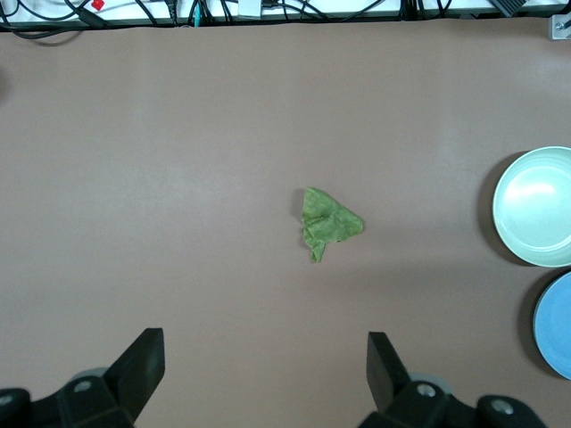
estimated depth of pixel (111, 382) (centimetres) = 11.3
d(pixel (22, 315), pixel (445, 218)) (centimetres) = 74.4
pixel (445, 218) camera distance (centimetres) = 58.7
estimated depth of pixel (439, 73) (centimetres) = 58.2
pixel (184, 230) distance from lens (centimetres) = 58.7
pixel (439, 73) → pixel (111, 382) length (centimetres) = 63.9
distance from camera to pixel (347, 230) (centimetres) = 57.7
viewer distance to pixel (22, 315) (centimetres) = 59.0
